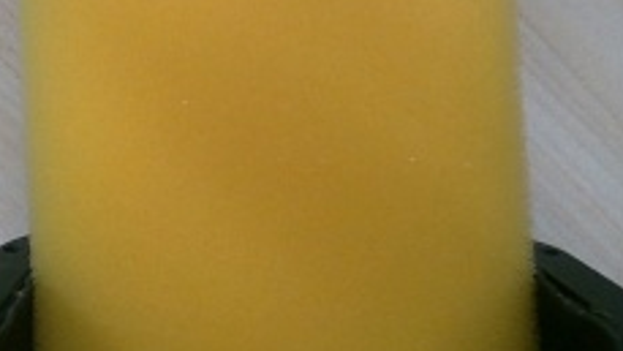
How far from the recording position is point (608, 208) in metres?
0.150

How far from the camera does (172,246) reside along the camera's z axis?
0.251ft

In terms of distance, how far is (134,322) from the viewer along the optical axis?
7.5 cm

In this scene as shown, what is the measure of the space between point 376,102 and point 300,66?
0.011 meters

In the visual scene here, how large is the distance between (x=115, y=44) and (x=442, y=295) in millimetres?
55

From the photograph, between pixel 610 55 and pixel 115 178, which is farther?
pixel 610 55

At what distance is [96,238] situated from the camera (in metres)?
0.075

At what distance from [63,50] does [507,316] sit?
0.229 ft

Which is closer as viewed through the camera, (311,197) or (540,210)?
(311,197)

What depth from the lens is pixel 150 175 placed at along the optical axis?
0.253 feet

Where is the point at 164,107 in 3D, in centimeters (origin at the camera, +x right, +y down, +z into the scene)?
(-2.0, -0.9, 7.8)

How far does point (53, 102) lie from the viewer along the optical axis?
0.077 metres

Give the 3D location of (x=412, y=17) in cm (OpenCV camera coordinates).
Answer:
(1.3, -2.1, 8.5)

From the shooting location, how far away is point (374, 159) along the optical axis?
0.082m

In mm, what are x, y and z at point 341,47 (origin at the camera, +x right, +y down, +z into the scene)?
(4, -17, 83)

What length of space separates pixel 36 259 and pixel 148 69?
3.0 centimetres

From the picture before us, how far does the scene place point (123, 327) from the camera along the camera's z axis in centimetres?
7.5

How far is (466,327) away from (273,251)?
28mm

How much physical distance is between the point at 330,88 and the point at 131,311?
0.131ft

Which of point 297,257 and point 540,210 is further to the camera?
point 540,210

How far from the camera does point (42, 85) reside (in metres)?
0.077
